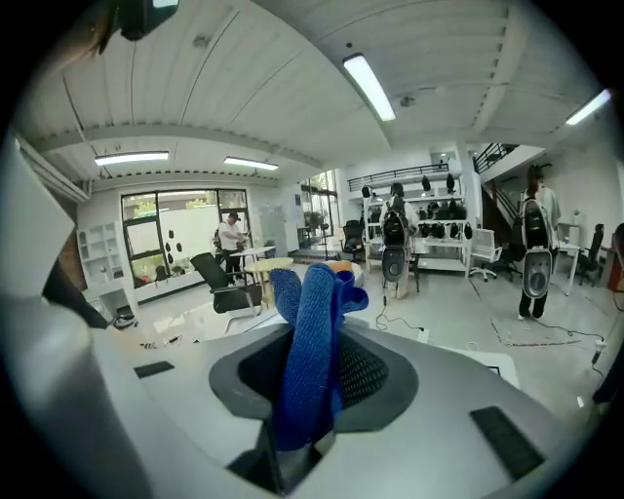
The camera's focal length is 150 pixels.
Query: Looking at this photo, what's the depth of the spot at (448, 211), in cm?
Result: ~195.5 cm
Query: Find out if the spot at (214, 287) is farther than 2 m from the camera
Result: no
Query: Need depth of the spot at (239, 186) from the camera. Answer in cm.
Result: ~415.9 cm
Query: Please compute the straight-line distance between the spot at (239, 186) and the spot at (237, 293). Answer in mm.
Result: ~3982 mm
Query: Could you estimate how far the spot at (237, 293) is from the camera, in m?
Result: ~1.493 m
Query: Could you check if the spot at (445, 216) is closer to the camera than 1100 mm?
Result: no
